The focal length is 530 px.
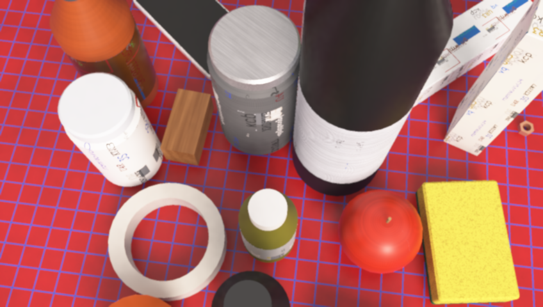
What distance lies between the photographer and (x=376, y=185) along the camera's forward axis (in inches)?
20.46

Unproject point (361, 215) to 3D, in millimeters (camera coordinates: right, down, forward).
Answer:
(75, 52, 445)

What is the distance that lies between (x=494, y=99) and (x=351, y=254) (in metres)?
0.175

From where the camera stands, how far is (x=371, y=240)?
436 mm

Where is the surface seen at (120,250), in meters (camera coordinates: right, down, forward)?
(-0.135, 0.086, 0.473)

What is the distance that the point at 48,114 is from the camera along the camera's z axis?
1.801 feet

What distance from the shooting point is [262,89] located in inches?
15.98

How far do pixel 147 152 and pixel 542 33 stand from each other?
12.89 inches

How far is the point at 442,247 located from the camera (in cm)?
46.8

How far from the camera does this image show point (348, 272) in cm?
48.9

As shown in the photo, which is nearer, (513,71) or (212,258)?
(513,71)

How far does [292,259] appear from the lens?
49.3 centimetres

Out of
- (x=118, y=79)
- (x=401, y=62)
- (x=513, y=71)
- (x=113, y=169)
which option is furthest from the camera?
(x=113, y=169)

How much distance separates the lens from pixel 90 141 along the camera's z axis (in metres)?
0.414

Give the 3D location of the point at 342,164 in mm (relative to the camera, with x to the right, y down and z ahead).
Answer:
(58, 9, 433)

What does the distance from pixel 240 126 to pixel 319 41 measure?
0.177 m

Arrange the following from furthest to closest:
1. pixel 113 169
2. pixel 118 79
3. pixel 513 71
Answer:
pixel 113 169
pixel 118 79
pixel 513 71

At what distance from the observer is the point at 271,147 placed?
1.680ft

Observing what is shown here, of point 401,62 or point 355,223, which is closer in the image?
point 401,62

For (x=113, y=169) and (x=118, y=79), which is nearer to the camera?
(x=118, y=79)

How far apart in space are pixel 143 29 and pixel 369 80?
357 mm

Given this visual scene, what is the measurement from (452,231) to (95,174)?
34.2cm

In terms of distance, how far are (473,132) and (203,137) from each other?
0.258m
